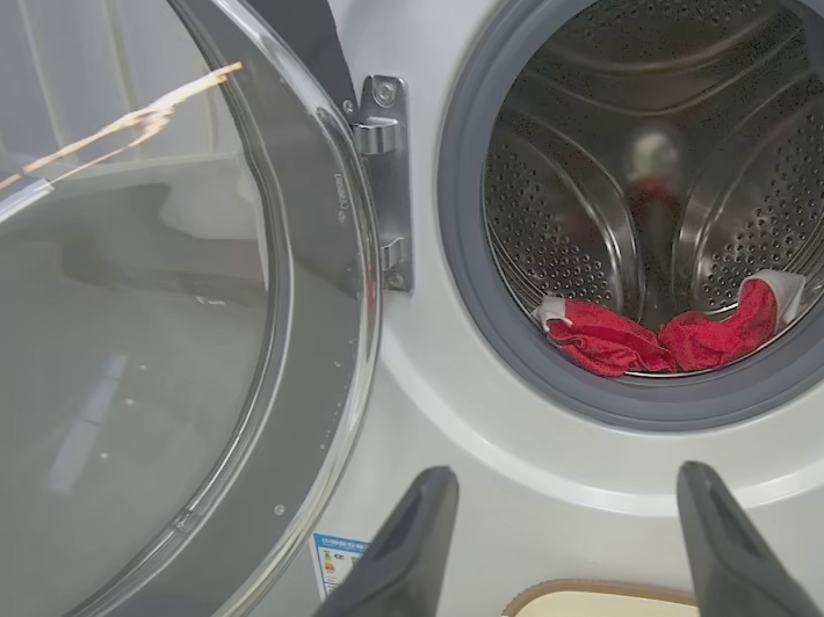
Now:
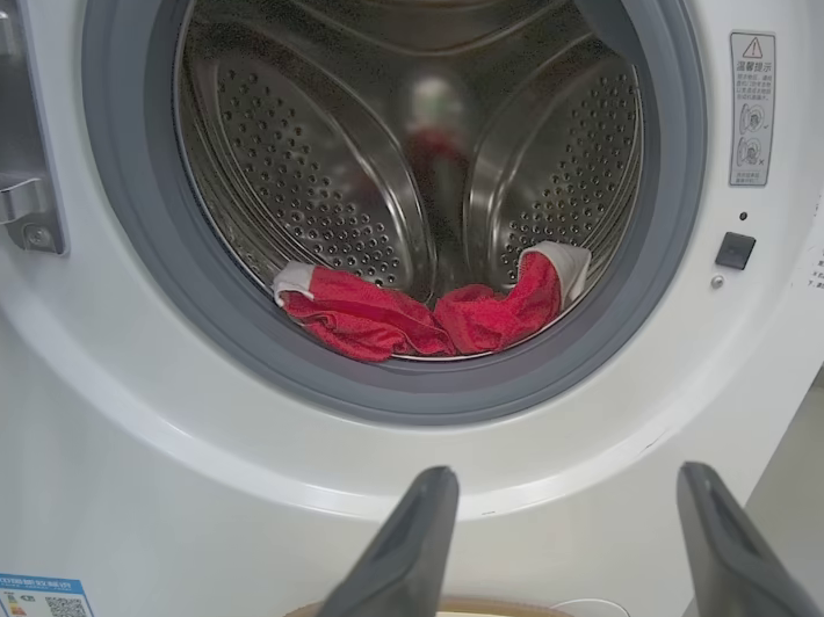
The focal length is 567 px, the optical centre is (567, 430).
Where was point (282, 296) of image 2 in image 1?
[548, 323]
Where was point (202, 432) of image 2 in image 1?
[482, 430]
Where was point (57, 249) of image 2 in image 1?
[406, 289]
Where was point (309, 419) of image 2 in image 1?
[562, 423]
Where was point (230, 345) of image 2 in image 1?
[512, 361]
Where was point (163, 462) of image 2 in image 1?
[456, 452]
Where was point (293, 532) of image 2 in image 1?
[541, 517]
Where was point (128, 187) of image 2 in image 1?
[458, 241]
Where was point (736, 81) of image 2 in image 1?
out of view
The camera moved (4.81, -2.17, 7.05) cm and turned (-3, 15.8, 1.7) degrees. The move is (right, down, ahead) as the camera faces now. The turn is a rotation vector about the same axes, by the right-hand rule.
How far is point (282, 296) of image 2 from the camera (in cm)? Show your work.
Same point in image 1: (548, 323)
Lens distortion: small
Corrected for the turn = (548, 323) rotated by (3, -15.8, -1.7) degrees = (381, 289)
Shift in x = 381 - 282 = 99 px
Pixels from centre = 381 - 567 = -186 px
Depth = (focal length * move right - pixels from centre * move ahead) / shift = (567 * 4.81 - (-186) * 7.05) / 99 = (2727.27 - (-1311.3)) / 99 = 4038.57 / 99 = 40.8 cm
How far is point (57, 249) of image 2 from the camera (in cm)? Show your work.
Same point in image 1: (406, 289)
Lens distortion: too large to triangulate
Depth: about 30.1 cm
